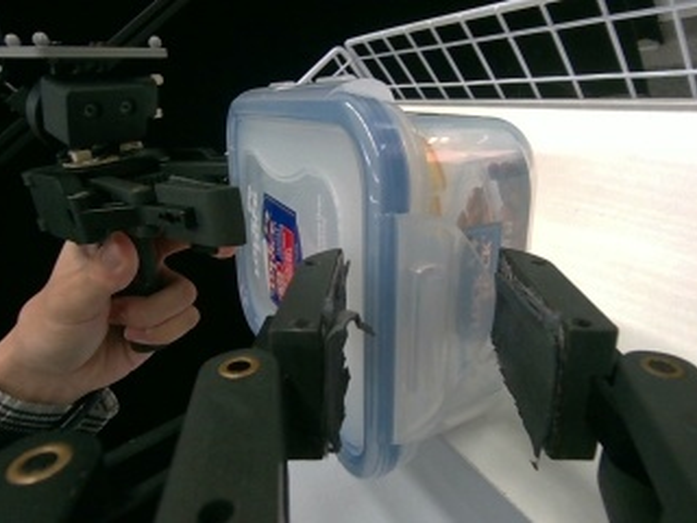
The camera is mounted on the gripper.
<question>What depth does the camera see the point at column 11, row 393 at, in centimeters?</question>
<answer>The camera is 27.6 cm from the point at column 11, row 393.</answer>
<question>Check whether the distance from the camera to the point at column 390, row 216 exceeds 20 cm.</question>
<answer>Nope.</answer>
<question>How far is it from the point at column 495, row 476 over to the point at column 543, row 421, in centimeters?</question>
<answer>Close to 27.4 cm.</answer>
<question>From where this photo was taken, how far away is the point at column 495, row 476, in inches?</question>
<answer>12.3 in or so.</answer>
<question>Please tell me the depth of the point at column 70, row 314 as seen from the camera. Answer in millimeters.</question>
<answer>The depth is 231 mm.</answer>
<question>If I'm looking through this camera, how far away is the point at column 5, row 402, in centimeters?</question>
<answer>Depth: 27.7 cm.</answer>
